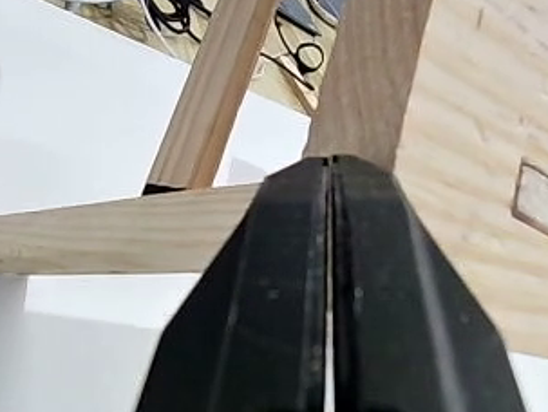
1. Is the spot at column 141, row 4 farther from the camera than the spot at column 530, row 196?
yes
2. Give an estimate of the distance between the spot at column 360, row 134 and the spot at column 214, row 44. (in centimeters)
approx. 11.3 centimetres
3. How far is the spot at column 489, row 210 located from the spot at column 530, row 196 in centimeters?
approx. 1.7 centimetres
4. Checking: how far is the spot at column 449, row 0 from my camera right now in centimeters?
approx. 10.3 centimetres
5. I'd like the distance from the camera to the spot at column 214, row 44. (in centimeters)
approx. 19.9 centimetres
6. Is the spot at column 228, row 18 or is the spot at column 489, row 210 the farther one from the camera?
the spot at column 228, row 18
